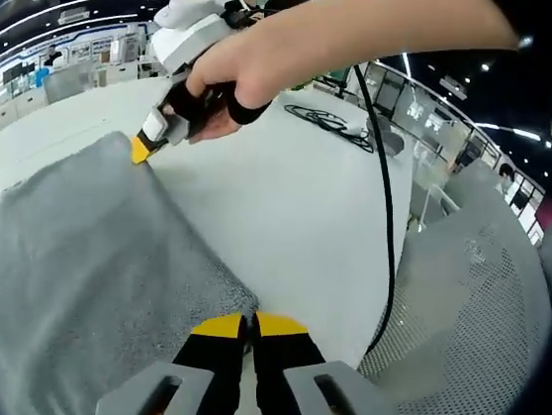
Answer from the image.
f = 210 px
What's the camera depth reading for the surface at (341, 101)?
about 1413 millimeters
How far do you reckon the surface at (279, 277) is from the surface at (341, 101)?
about 1598 millimeters
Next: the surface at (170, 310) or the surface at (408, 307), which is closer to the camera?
the surface at (170, 310)
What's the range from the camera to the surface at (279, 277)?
about 175 millimeters
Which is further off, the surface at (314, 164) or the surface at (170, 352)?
the surface at (314, 164)
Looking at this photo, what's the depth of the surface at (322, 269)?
about 194 millimeters
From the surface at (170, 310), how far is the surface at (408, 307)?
about 230 millimeters
